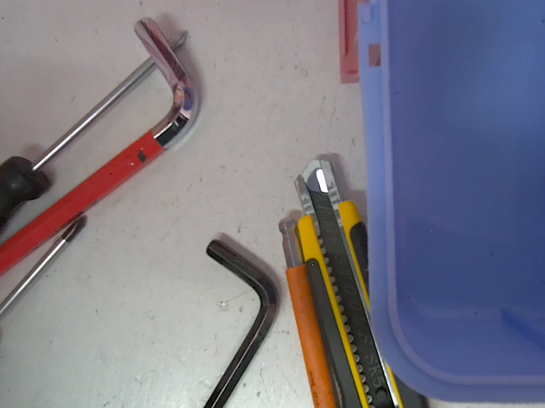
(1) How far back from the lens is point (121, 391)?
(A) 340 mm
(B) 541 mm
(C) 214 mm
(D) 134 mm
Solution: (C) 214 mm
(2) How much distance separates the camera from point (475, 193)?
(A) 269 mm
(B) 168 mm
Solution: (B) 168 mm
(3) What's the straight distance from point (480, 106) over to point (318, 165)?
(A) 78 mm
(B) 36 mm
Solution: (A) 78 mm
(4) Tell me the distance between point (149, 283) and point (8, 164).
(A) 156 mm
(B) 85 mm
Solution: (B) 85 mm
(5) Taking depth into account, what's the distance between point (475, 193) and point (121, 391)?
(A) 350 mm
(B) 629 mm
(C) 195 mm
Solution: (C) 195 mm
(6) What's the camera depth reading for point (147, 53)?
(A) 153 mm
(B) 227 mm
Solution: (B) 227 mm
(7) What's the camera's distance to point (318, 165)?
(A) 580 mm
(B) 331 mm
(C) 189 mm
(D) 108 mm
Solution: (C) 189 mm
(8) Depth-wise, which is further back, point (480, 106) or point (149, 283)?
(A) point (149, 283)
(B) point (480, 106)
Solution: (A) point (149, 283)
